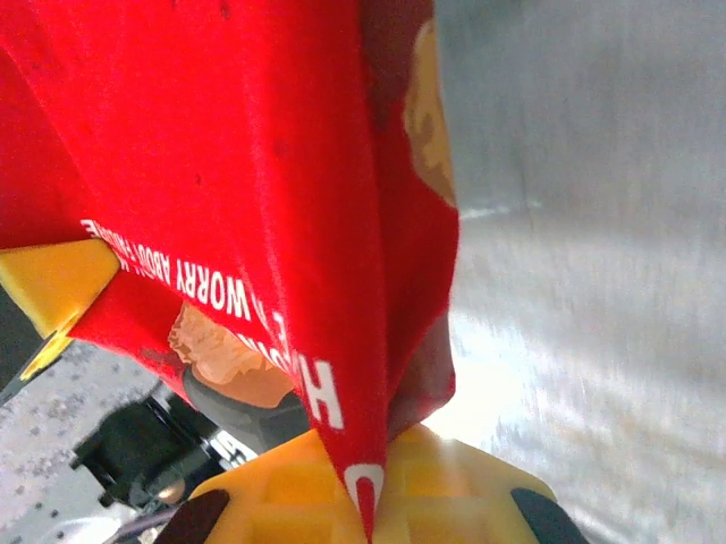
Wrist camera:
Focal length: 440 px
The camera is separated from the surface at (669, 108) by 7.0cm.
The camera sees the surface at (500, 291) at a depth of 12.3cm.
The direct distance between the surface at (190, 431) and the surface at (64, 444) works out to 37.2cm.
